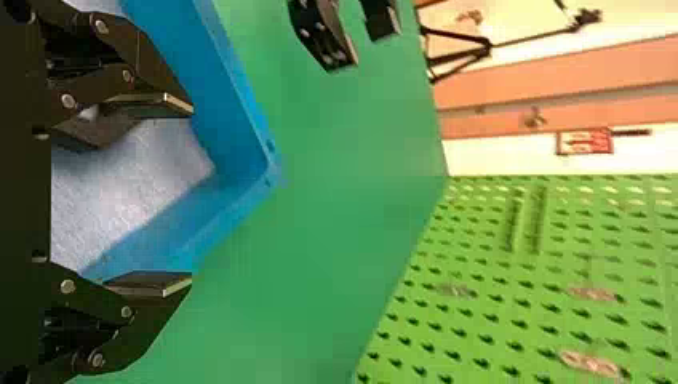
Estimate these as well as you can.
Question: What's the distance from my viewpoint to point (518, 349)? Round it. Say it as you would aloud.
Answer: twenty-five inches

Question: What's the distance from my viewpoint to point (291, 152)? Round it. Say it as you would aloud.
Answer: twenty-one inches

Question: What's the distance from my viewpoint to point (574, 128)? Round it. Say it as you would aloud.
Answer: fifty-three inches

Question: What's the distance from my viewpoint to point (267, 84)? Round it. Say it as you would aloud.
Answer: nineteen inches

